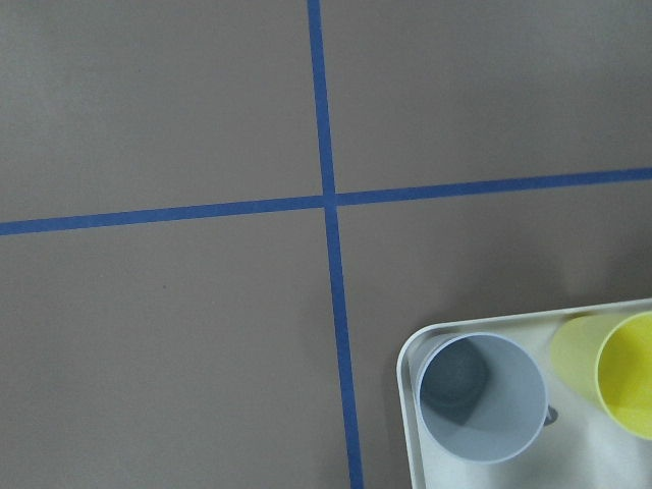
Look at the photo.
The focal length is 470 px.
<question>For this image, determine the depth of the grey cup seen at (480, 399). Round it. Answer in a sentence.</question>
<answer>By my estimate, the grey cup seen at (480, 399) is 33 cm from the camera.</answer>
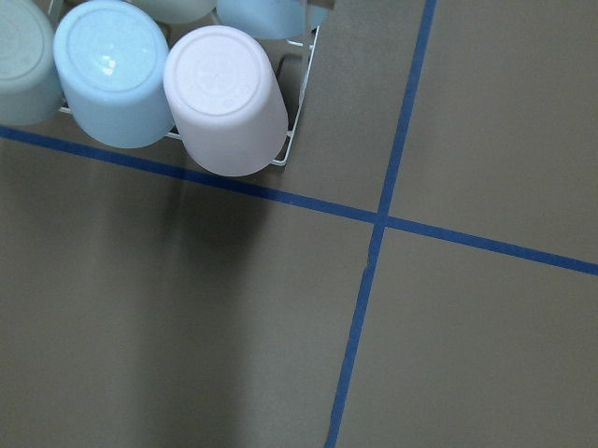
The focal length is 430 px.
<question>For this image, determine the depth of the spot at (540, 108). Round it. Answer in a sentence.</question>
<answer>By my estimate, the spot at (540, 108) is 39 cm from the camera.</answer>
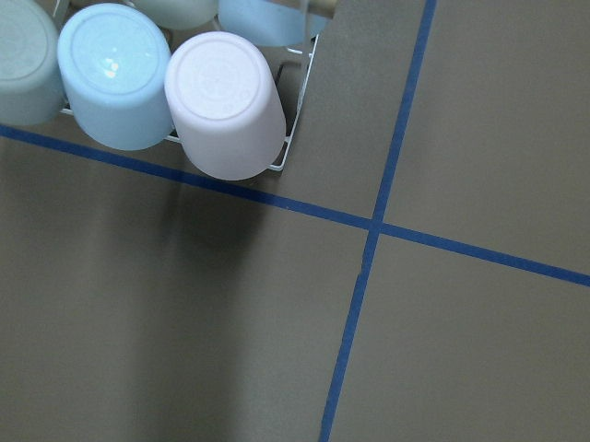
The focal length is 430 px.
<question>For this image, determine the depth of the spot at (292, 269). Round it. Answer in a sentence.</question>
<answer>By my estimate, the spot at (292, 269) is 38 cm from the camera.</answer>
